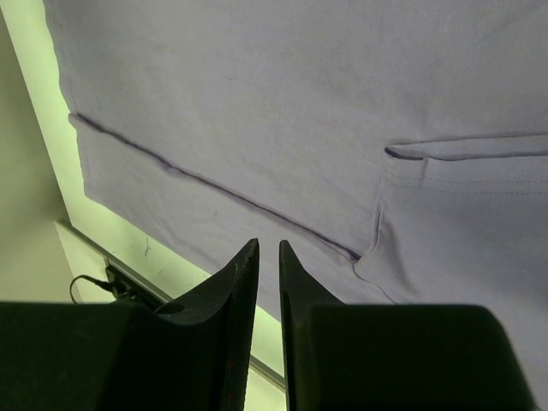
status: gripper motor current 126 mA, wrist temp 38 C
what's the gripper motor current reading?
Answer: The gripper motor current is 126 mA.
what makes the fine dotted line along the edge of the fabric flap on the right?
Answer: Stitching
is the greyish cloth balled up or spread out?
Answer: Spread out, with some folds
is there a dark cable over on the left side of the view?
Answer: Yes, a dark cable loops out at the lower left.
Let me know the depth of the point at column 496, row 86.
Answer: Approx. 16.1 cm.
